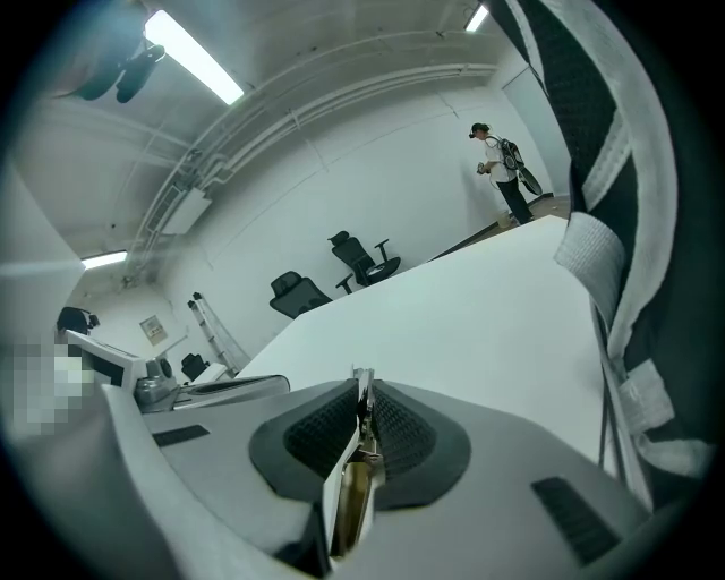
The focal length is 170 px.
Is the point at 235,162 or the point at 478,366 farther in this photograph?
the point at 235,162

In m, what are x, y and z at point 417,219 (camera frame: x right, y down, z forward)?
(0.805, -1.144, 2.401)

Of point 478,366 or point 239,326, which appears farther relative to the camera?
point 239,326

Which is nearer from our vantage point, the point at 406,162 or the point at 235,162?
the point at 235,162

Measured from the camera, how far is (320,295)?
1.770 metres

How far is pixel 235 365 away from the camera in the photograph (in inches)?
101.22

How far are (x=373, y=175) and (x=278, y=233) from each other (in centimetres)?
164.5

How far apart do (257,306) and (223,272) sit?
842mm

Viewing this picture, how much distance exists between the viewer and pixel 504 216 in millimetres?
2210

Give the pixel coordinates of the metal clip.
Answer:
(363, 452)

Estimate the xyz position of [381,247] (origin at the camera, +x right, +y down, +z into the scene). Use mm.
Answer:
(235, -654, 2310)

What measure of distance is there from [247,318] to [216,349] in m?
0.902

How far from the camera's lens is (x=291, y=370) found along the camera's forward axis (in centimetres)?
35.0

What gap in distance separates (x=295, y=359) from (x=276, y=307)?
1.313 metres

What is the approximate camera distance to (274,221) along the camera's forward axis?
2264mm

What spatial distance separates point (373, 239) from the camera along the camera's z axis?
2.455 m

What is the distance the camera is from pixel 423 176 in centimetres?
220.3

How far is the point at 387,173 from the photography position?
7.149 ft
